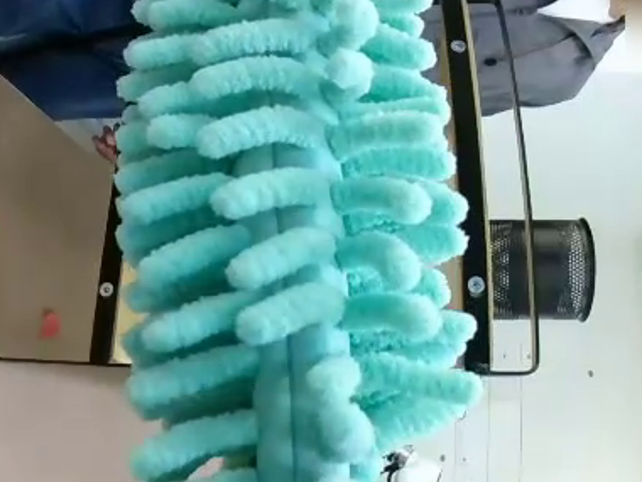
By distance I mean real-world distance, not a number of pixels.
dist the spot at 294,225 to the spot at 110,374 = 0.6 m
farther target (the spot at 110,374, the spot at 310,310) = The spot at 110,374
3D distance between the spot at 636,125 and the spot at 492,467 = 2.0 m
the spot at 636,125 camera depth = 2.7 m
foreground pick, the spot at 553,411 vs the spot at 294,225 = The spot at 294,225
